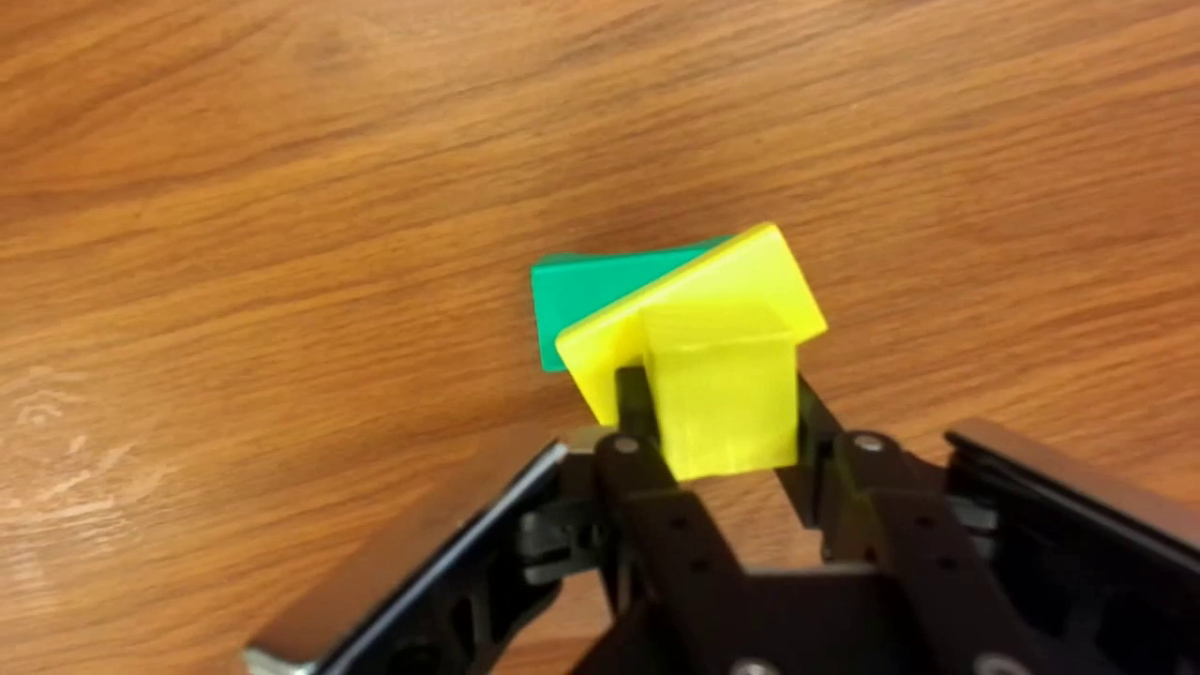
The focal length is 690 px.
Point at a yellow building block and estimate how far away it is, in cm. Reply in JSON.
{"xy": [724, 398], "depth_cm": 14.3}
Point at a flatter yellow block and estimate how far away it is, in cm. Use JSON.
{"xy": [742, 276], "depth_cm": 16.2}
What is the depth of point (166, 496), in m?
0.234
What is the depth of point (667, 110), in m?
0.198
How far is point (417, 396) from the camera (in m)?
0.221
